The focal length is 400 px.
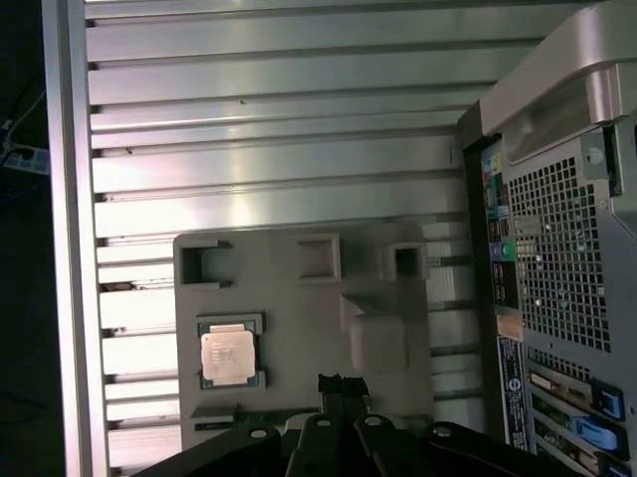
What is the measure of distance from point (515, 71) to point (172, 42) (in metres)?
0.29

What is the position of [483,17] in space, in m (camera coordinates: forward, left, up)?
(0.364, -0.154, 0.212)

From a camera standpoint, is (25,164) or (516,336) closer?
(516,336)

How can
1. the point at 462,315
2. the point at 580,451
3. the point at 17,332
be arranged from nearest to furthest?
the point at 580,451 < the point at 462,315 < the point at 17,332

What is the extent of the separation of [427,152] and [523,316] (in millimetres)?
161

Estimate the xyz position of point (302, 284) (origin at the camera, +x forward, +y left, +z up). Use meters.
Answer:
(0.341, 0.014, -0.036)

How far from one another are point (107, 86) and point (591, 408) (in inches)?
17.26

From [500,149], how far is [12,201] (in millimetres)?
1325

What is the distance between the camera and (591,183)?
8.33 inches

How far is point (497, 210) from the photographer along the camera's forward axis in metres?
0.32

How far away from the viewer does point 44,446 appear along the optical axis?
3.690ft

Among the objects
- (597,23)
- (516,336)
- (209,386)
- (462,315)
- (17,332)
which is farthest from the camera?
(17,332)

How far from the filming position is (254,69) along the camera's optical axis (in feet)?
1.17

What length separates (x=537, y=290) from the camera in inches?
10.76

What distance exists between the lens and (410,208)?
0.35 m

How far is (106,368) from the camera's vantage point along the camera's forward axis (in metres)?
0.34

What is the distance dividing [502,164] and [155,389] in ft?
1.13

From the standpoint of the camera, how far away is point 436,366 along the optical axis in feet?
1.14

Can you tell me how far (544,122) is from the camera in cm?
24.6

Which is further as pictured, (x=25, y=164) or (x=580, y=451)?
(x=25, y=164)

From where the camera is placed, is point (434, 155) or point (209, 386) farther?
point (434, 155)

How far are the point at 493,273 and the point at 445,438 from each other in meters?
0.26

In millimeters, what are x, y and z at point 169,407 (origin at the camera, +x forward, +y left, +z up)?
(340, 130, -144)
